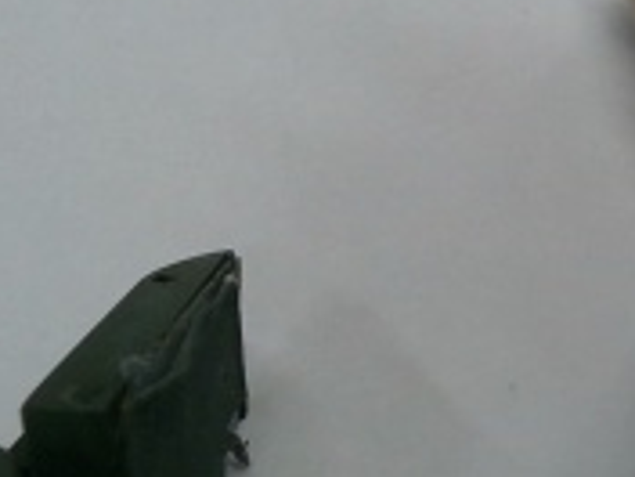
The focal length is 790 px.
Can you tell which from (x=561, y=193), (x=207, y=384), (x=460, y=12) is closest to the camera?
(x=207, y=384)

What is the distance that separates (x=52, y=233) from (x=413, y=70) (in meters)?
0.066

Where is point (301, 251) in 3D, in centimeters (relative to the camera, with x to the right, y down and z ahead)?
(-0.2, 0.2, 12.5)

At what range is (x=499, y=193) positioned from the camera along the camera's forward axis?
0.126 meters

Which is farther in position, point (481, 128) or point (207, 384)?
point (481, 128)

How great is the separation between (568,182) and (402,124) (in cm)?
3.0

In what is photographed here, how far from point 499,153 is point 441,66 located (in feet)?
0.070

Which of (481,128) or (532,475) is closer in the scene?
(532,475)

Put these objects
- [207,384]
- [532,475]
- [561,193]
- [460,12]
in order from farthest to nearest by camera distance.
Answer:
[460,12]
[561,193]
[532,475]
[207,384]

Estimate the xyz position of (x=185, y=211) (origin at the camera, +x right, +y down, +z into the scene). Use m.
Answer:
(-0.021, -0.004, 0.131)

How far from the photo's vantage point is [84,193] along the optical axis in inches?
5.33

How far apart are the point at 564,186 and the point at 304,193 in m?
0.043

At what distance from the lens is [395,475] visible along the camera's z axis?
106 mm

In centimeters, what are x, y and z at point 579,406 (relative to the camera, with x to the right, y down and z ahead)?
(3.7, 2.4, 10.7)

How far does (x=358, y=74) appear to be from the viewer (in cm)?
14.2

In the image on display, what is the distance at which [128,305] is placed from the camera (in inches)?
3.28

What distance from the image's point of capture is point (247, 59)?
14.6cm

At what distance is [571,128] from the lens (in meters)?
0.131

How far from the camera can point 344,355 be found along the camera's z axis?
11.6cm

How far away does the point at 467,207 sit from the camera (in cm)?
12.6

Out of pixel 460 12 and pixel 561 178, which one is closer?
pixel 561 178

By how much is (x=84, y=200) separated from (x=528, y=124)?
0.075 metres
